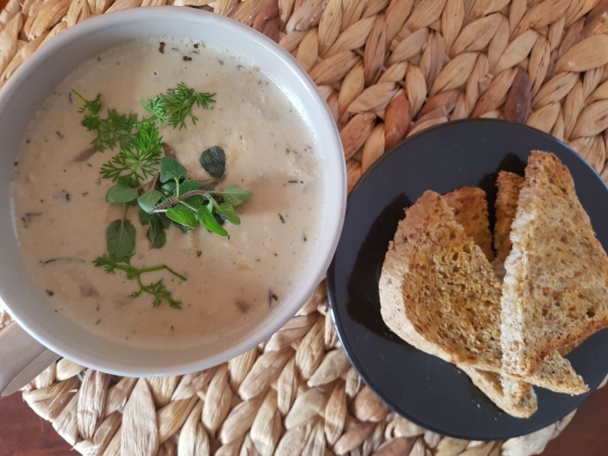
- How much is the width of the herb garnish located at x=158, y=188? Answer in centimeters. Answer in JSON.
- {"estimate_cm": 5.3}
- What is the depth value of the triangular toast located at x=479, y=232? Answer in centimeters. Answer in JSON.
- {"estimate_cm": 36.1}
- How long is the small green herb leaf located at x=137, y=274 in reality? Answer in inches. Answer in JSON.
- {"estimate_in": 1.4}
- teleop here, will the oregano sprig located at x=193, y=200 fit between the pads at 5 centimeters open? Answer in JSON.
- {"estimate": true}
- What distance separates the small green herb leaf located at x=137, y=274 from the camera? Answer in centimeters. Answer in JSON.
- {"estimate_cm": 30.1}
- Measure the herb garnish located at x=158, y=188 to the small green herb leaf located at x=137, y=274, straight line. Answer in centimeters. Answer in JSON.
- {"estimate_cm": 3.3}
